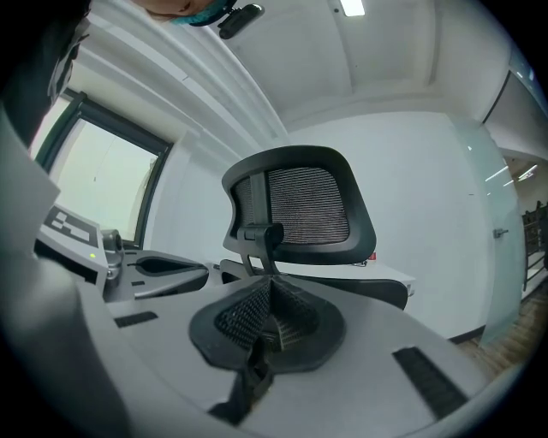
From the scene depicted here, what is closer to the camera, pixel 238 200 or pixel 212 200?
pixel 238 200

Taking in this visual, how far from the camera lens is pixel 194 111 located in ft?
2.66

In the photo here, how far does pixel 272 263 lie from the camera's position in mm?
190

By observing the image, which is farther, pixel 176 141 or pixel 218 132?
pixel 218 132

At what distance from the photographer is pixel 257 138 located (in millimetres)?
1181

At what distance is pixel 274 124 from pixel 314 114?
1075mm

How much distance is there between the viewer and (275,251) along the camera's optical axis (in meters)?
0.21

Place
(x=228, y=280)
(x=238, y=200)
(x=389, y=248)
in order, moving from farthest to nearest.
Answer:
1. (x=389, y=248)
2. (x=228, y=280)
3. (x=238, y=200)

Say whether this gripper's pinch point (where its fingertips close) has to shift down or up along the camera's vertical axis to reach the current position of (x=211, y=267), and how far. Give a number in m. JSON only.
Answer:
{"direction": "down", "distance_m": 0.359}

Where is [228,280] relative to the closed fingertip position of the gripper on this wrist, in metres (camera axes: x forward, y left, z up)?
(0.291, 0.149, -0.165)

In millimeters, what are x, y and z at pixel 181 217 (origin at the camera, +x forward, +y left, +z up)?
(770, 626, -12)

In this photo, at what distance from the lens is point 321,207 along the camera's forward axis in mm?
205

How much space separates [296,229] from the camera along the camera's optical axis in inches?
8.34

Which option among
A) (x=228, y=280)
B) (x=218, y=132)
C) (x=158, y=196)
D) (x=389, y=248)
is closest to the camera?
(x=228, y=280)

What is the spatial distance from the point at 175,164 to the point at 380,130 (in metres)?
1.99

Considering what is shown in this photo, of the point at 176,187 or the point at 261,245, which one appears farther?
the point at 176,187

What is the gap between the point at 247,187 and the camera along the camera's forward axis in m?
0.26

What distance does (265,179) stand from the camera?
0.692 ft

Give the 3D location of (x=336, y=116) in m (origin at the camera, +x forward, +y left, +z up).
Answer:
(1.380, -0.836, 1.326)

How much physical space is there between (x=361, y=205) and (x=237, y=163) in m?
0.23

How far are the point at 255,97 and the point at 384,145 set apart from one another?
132.3 centimetres

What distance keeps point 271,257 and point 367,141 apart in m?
1.62

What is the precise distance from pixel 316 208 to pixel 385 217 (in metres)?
1.11

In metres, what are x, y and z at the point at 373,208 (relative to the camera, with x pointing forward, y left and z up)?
(0.964, -0.864, 0.066)

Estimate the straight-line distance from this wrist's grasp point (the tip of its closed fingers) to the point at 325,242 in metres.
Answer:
0.12

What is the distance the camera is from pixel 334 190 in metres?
0.20

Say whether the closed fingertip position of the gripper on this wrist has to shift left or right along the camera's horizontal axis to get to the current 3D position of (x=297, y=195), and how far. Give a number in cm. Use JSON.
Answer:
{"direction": "right", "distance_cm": 4.5}
